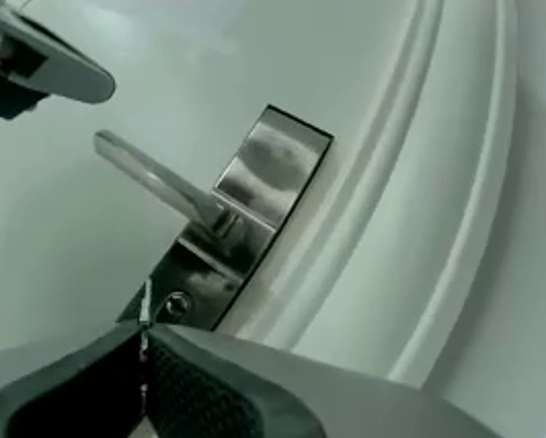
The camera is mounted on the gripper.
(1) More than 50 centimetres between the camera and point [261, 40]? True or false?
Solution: False.
